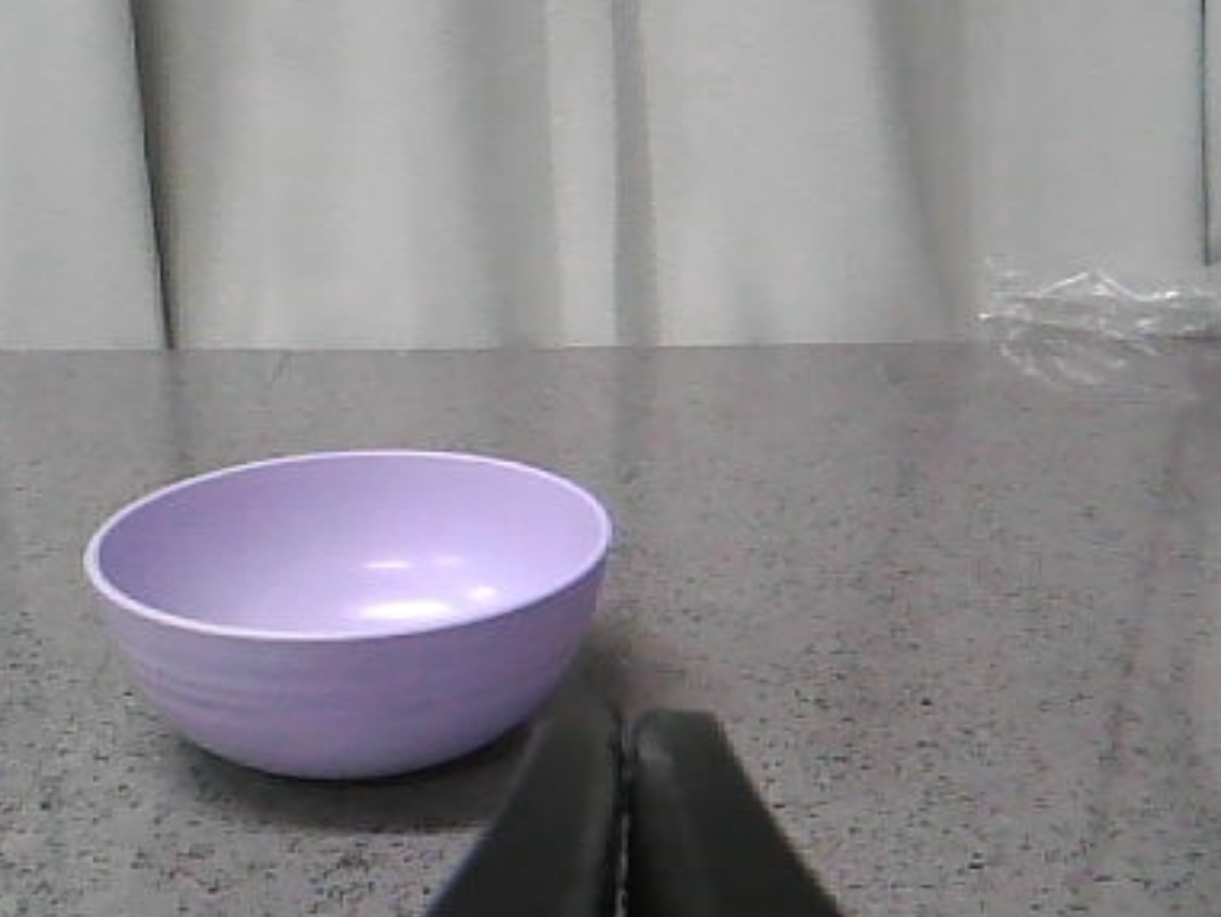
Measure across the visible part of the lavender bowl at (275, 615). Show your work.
Real size ≈ 11.7 cm
Edges: (100, 615), (591, 615)
Size in pixels = 591 − 100 = 491 px
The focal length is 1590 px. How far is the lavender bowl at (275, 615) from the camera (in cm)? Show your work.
Depth = focal length × real size ÷ size in pixels = 1590 × 11.7 ÷ 491 = 37.9 cm
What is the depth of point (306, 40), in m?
0.815
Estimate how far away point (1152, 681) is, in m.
0.464
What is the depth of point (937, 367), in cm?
80.5
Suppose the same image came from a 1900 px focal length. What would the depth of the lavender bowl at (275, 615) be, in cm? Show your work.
Depth = focal length × real size ÷ size in pixels = 1900 × 11.7 ÷ 491 = 45.3 cm
